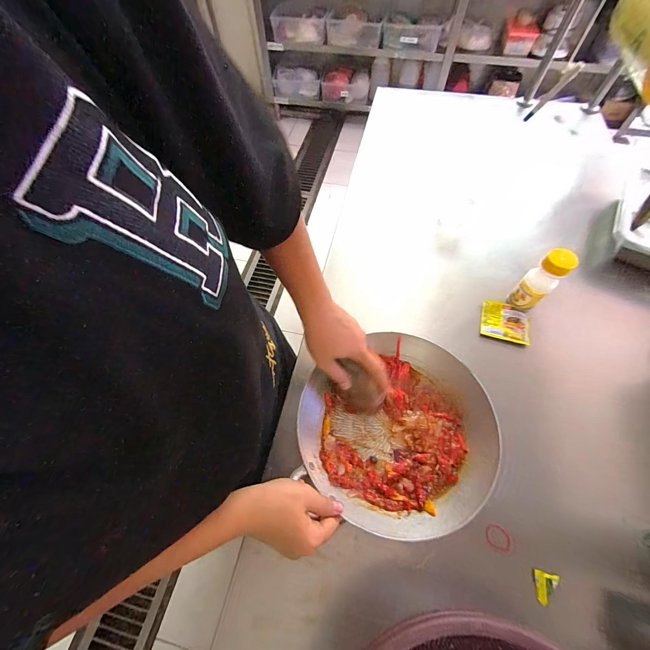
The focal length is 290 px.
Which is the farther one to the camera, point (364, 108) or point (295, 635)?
point (364, 108)

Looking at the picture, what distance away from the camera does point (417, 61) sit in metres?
1.782

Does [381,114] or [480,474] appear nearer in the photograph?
[480,474]

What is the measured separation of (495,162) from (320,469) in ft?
3.810

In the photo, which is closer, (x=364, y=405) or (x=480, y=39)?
(x=364, y=405)

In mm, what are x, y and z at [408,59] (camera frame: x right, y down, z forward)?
(510, -1618, 1783)

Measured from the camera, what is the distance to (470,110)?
0.977 m

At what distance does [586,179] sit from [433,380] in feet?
2.457

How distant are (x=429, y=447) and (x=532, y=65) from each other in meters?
2.274

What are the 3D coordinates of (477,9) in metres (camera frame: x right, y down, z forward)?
(0.827, -1.711, 1.583)

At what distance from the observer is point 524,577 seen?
0.468 metres

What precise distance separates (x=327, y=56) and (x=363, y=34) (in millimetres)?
237

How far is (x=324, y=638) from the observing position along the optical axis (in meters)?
0.356

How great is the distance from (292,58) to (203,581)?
2784 millimetres

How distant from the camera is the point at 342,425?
0.476 meters

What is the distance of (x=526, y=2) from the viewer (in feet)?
5.034

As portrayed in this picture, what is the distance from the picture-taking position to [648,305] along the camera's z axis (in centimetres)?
59.6

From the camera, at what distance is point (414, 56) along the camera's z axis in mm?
1766

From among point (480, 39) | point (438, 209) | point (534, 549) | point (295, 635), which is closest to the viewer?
point (295, 635)

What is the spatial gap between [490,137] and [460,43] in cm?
122.4

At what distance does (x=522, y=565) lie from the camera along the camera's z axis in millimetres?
480

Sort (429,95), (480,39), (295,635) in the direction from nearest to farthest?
(295,635) < (429,95) < (480,39)

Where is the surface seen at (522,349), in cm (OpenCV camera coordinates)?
(35.9, 4.5, 53.2)
